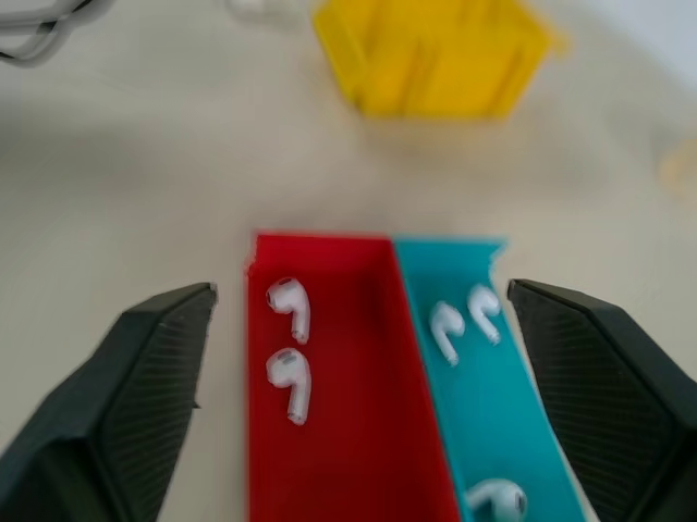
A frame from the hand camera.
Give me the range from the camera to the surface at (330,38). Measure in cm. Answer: Roughly 37.4 centimeters
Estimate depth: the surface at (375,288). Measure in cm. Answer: Roughly 25.9 centimeters
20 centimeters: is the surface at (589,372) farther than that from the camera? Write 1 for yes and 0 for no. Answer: 0
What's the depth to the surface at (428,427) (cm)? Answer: Roughly 18.9 centimeters
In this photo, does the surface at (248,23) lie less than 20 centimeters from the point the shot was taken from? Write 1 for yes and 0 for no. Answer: 0
